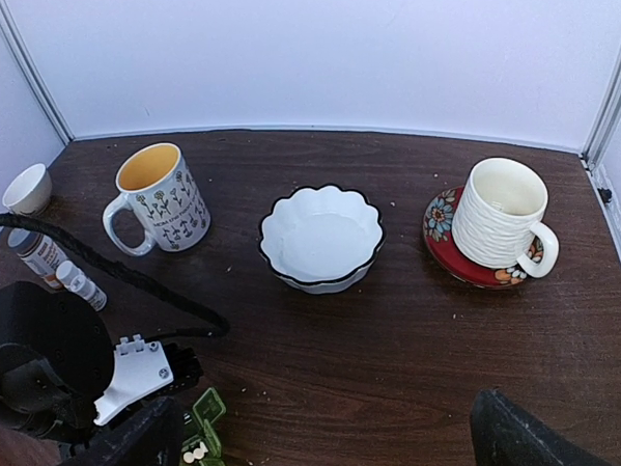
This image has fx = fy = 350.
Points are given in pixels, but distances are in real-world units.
### Pixel [181, 219] is how far from pixel [161, 449]? A rough figure will do.
I'd say 354 millimetres.

### what is distance of pixel [161, 449] to the camera
A rough figure will do.
It's 83 millimetres away.

### So is pixel [192, 233] further from the camera than 300 millimetres, would you say?
Yes

### Estimate how far from the lens pixel [181, 219] is. A rough figure will do.
Maybe 409 millimetres.

